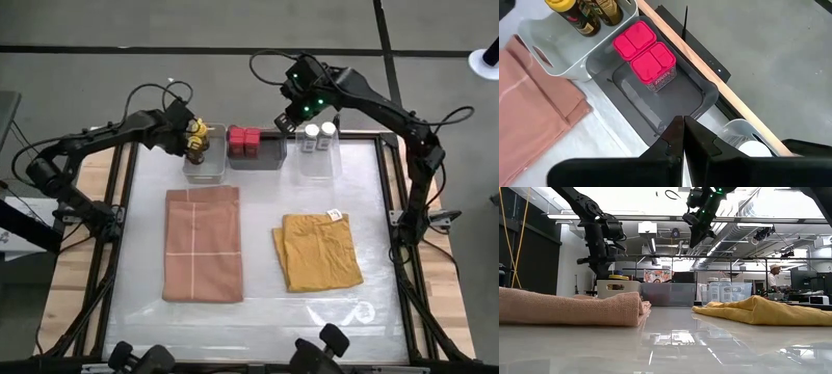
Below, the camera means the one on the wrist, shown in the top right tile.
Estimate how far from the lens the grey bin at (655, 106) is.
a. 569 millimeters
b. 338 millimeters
b. 338 millimeters
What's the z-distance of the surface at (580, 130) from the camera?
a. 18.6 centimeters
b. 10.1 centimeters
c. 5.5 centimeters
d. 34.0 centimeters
d. 34.0 centimeters
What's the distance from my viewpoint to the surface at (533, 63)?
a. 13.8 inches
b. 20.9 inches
a. 13.8 inches
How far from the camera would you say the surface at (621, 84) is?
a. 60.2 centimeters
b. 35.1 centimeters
b. 35.1 centimeters
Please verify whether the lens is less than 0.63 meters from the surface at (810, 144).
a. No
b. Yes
b. Yes
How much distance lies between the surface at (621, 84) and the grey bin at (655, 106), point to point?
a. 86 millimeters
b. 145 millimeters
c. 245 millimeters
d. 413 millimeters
a. 86 millimeters
